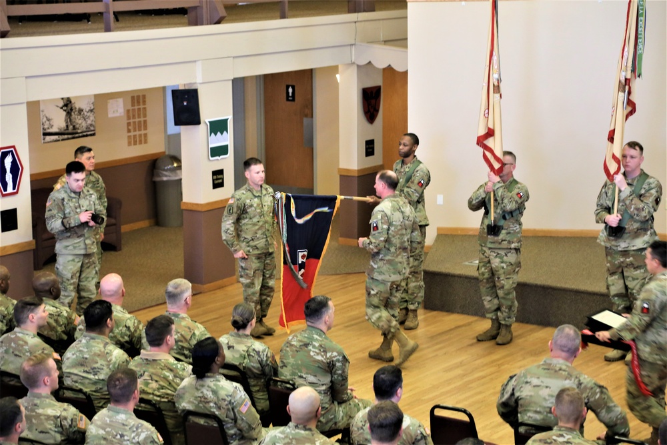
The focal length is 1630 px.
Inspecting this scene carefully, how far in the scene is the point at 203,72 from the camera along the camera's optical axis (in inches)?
709

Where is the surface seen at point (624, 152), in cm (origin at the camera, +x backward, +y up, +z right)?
(-1388, 60, 248)

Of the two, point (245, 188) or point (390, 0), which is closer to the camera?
point (245, 188)

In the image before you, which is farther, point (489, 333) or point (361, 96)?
point (361, 96)

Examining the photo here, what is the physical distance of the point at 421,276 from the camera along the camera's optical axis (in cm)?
1625

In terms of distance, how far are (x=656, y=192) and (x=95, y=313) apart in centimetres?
563

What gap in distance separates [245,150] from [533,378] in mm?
18294

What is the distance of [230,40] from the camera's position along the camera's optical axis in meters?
18.4

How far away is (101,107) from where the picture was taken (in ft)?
74.1

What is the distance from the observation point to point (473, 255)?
17.7 m

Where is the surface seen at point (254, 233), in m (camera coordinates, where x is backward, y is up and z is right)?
(-15.43, -0.10, -0.75)

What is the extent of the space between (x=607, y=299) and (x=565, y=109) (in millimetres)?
3599

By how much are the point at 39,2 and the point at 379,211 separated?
7167 millimetres

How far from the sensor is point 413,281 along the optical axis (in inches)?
638

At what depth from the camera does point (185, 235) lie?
1893cm

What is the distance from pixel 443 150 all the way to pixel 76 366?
9.33 m

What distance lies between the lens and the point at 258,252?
15515 millimetres

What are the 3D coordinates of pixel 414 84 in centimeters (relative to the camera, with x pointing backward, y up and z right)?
(-1890, 160, 94)

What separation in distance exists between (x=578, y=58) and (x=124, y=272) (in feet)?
20.3

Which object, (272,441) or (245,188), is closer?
(272,441)

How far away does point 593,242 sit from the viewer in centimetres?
1831

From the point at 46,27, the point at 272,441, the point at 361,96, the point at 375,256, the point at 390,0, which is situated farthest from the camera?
the point at 390,0

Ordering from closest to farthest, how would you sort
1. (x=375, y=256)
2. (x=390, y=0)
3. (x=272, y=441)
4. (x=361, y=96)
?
(x=272, y=441) → (x=375, y=256) → (x=361, y=96) → (x=390, y=0)
